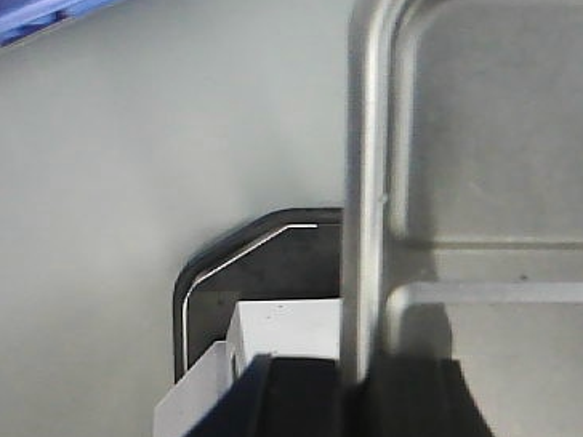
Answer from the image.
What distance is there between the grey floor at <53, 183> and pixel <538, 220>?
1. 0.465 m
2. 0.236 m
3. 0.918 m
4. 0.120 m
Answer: 3
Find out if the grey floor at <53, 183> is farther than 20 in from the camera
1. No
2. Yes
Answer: 2
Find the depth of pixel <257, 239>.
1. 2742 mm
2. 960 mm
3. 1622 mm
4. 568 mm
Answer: 2
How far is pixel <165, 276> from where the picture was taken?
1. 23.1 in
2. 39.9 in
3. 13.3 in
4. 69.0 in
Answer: 2
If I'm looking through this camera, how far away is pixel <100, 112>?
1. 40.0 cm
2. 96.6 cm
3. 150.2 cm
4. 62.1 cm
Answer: 2
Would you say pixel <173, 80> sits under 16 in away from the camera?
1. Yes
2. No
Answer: 2
